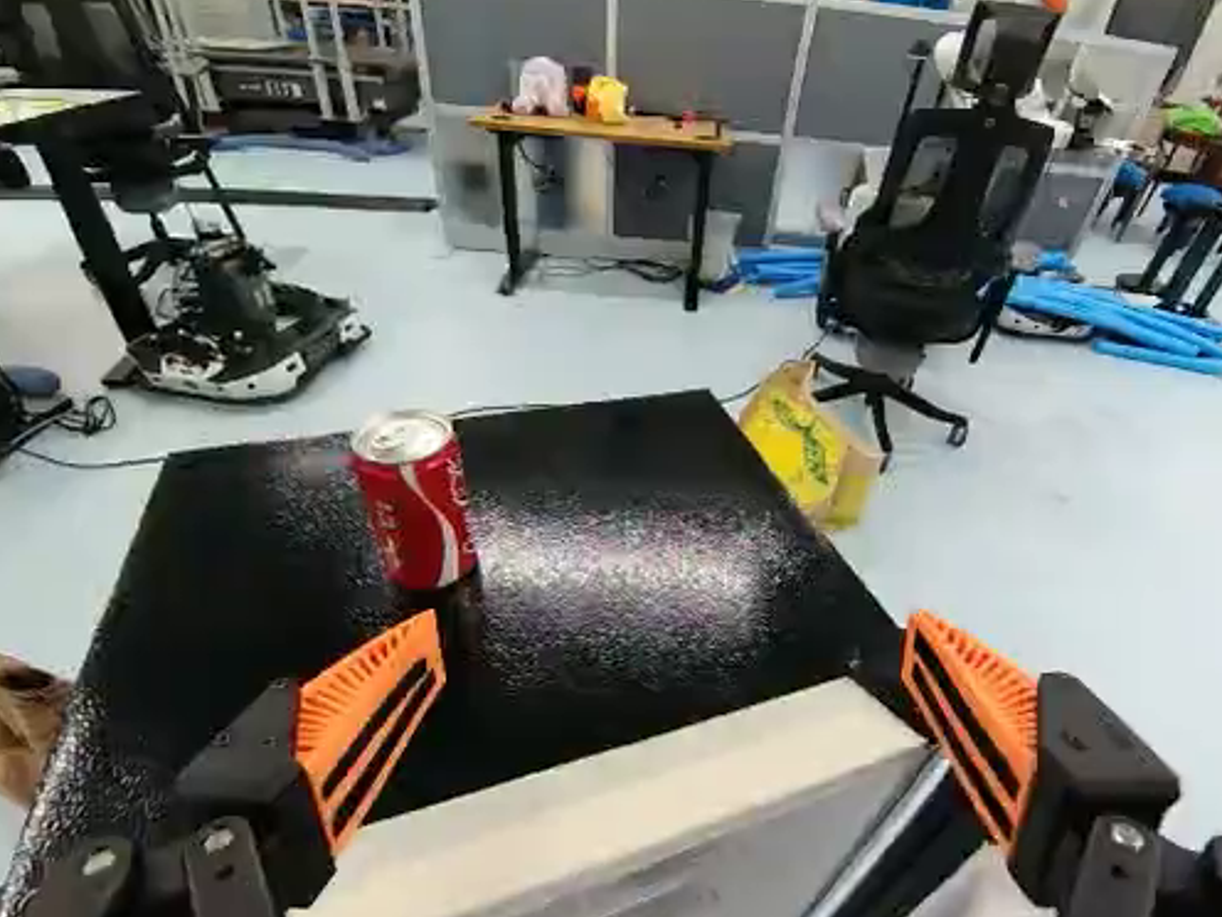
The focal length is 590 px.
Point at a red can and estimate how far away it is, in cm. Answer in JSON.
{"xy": [405, 452], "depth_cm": 32.2}
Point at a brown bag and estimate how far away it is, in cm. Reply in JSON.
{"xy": [6, 740], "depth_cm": 87.7}
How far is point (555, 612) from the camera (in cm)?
37.3
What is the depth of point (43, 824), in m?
0.256
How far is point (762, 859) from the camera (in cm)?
34.0
